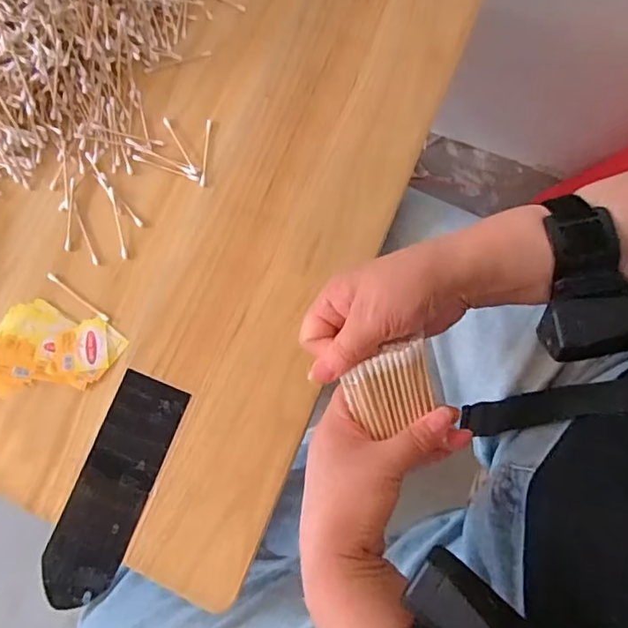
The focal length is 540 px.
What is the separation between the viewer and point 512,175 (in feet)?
3.422

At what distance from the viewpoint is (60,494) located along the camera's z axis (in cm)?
43.9

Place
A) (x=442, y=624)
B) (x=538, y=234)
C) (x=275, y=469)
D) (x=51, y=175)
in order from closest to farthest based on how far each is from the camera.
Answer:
(x=442, y=624) < (x=538, y=234) < (x=275, y=469) < (x=51, y=175)

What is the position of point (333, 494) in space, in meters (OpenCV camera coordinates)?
(0.011, 0.106, 0.334)

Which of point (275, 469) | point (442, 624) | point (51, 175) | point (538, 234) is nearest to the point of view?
point (442, 624)

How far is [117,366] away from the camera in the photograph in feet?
1.516

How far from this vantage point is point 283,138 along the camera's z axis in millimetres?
519

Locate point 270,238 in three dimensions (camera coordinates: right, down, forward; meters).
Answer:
(-0.040, -0.069, 0.490)

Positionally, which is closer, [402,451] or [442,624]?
[442,624]

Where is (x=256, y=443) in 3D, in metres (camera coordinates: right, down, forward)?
(-0.048, 0.105, 0.452)

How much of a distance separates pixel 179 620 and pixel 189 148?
417 mm

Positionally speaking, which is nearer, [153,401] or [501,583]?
[501,583]

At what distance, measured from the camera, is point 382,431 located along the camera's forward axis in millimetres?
366

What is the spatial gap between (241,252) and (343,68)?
0.726 feet

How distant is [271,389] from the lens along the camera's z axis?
466mm

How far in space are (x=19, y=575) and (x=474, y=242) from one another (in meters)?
0.957

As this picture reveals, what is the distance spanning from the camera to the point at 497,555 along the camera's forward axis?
387mm

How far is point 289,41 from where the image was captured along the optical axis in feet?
1.758

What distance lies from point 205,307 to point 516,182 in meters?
0.780

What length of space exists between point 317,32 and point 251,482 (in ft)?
1.441

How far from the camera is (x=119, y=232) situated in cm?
48.9

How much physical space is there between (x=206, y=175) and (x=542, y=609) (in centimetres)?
41.4
